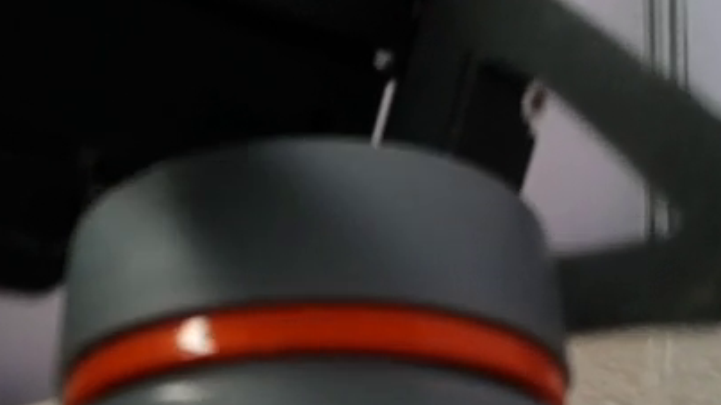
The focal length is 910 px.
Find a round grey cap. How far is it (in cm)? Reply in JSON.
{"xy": [282, 222], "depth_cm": 7.0}
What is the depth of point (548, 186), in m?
0.890
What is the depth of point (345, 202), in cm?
7.1
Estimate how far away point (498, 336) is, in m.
0.071
